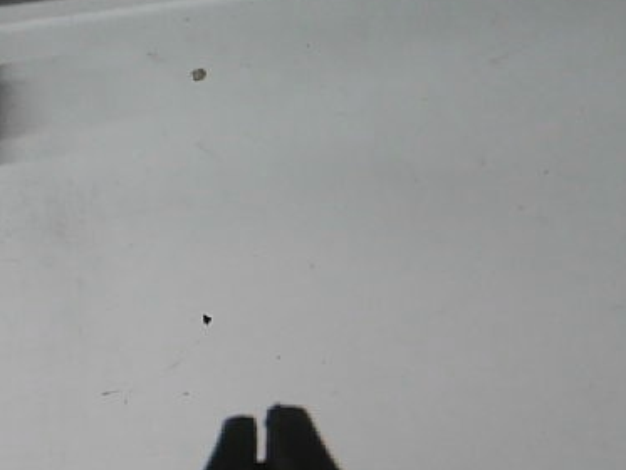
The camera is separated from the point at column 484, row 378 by 39.0 centimetres.
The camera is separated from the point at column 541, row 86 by 49.9 centimetres.
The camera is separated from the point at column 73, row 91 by 48.5 centimetres.
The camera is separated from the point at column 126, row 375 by 38.3 centimetres.
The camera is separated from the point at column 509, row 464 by 36.7 centimetres.
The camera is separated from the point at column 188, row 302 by 40.6 centimetres.
